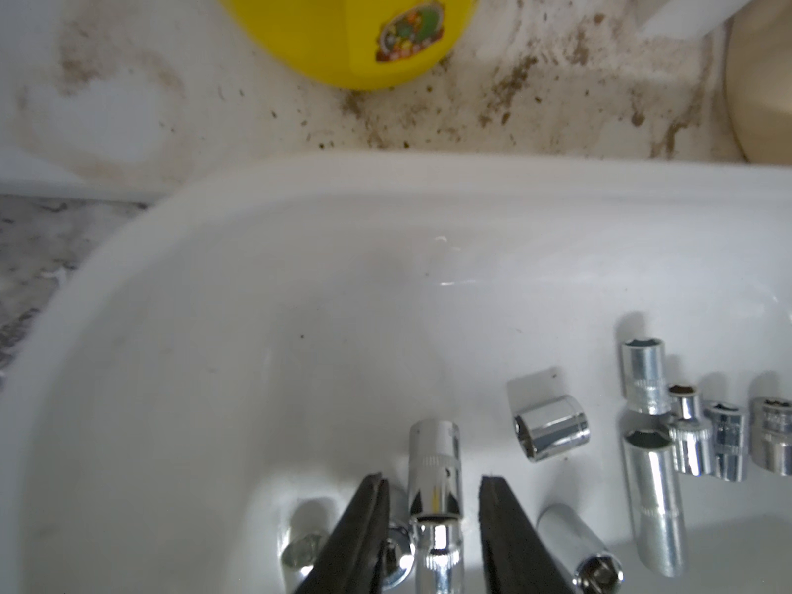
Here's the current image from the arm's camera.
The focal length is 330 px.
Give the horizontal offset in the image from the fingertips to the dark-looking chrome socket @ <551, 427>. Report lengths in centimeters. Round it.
Roughly 4 centimeters to the right for the dark-looking chrome socket @ <551, 427>.
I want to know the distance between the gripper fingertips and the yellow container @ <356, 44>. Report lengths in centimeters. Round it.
Distance is 10 centimeters.
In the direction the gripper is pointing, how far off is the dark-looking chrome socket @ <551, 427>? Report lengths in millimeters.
Approx. 24 millimeters.
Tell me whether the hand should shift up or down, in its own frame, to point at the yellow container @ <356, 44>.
To aim directly at the yellow container @ <356, 44>, the end effector must shift, in its own frame, up.
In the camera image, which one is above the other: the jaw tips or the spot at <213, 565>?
In the camera image, the jaw tips are above the spot at <213, 565>.
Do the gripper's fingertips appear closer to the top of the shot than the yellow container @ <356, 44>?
No.
